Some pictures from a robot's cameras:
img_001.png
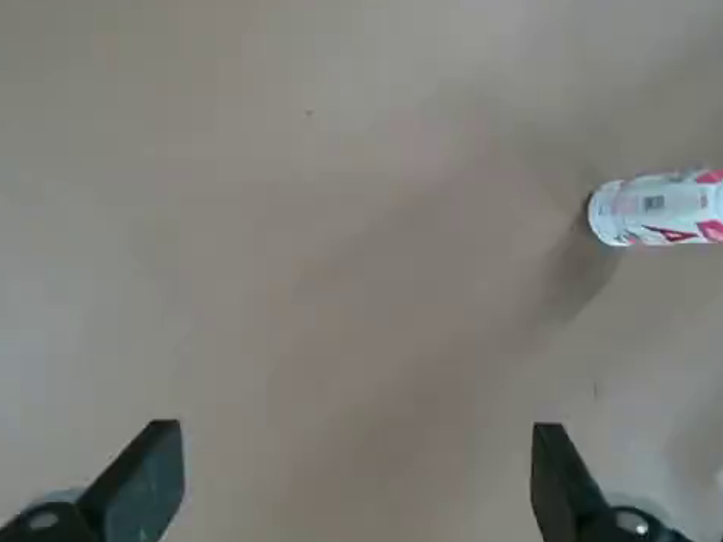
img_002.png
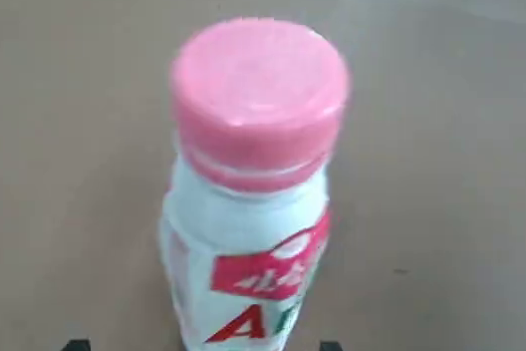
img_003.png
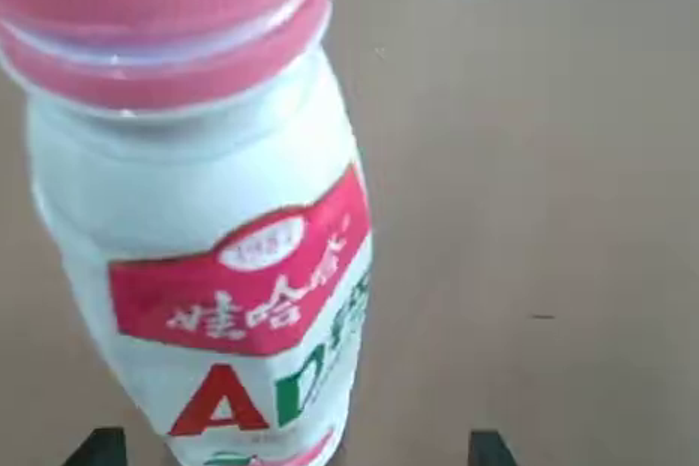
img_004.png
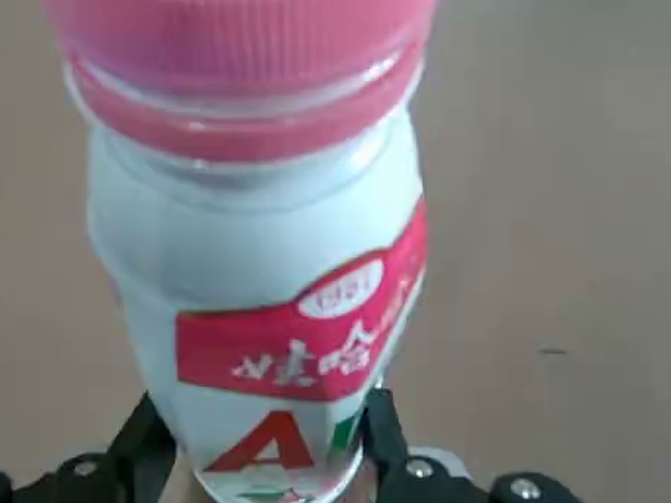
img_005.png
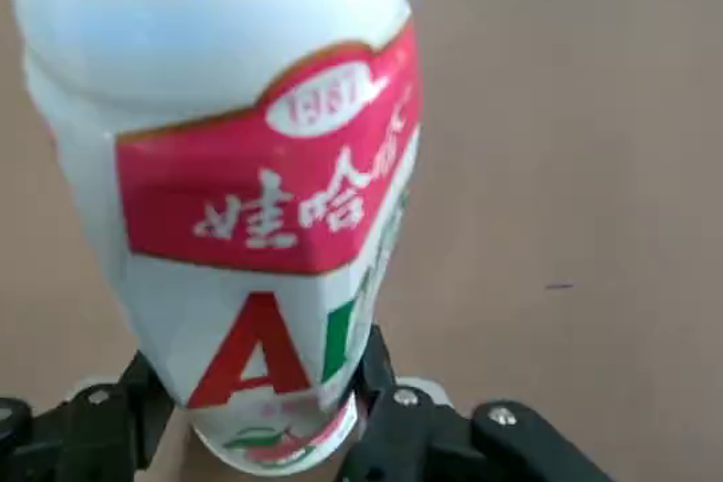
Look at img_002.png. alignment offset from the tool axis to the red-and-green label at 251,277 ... right: 0.016 meters / up: 0.038 meters
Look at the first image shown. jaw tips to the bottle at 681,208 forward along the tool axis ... 0.347 meters
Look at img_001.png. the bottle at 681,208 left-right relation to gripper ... right
